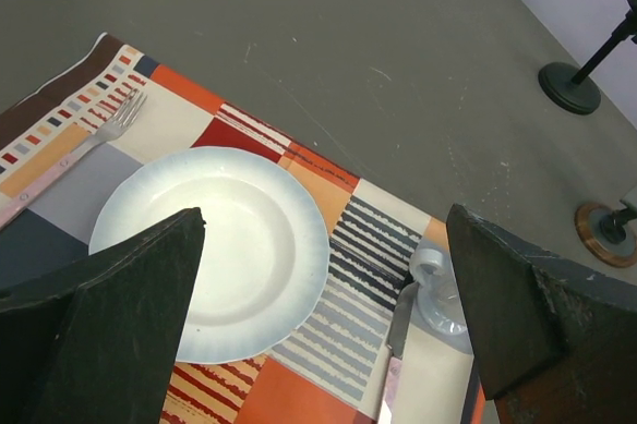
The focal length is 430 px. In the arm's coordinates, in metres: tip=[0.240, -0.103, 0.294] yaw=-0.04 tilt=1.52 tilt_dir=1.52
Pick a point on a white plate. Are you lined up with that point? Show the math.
White plate: pixel (263, 268)
Where the gripper would land, going straight down: (244, 371)
Error right in the picture ~ 0.006 m
Error up in the picture ~ 0.089 m
Picture right, in the arm's axes = (cos(yaw), sin(yaw)) = (cos(-0.04), sin(-0.04)) = (0.999, -0.040)
Picture up, in the arm's axes = (-sin(yaw), cos(yaw)) = (0.040, 0.999)
Move = error right * picture right + error up * picture up = 0.006 * (0.999, -0.040) + 0.089 * (0.040, 0.999) = (0.010, 0.089) m
New position = tip + move = (0.240, -0.103) + (0.010, 0.089) = (0.250, -0.014) m
Distance to move = sqrt(0.010**2 + 0.089**2) = 0.090 m
Lined up (within 0.02 m)? 0.090 >= 0.02, so no
